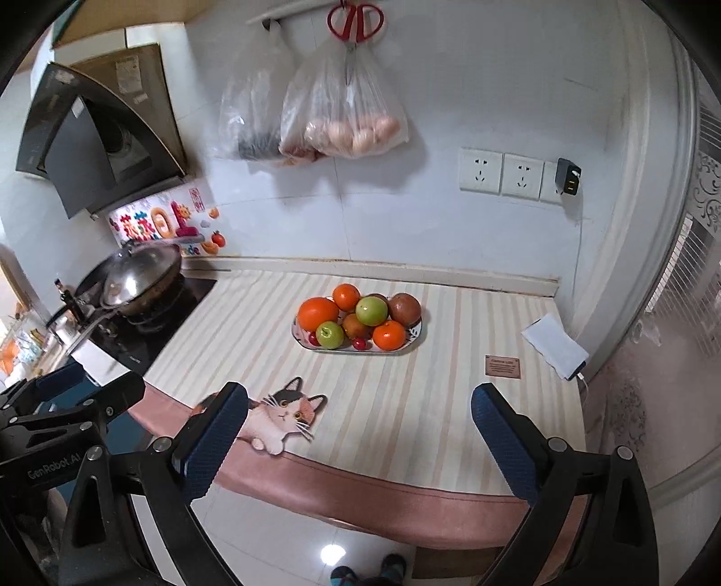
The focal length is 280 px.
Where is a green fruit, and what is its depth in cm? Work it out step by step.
Location: (371, 310)
Opposite edges: (355, 311), (387, 311)
Span in pixels = 387 - 355 = 32 px
Physical span ≈ 5.9 cm
Depth = focal length · physical span / span in pixels = 280 · 5.9 / 32 = 51.6 cm
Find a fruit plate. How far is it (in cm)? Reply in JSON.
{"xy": [414, 332], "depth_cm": 55.3}
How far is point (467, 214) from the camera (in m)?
0.55
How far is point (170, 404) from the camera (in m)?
0.49
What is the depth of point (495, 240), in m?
0.57
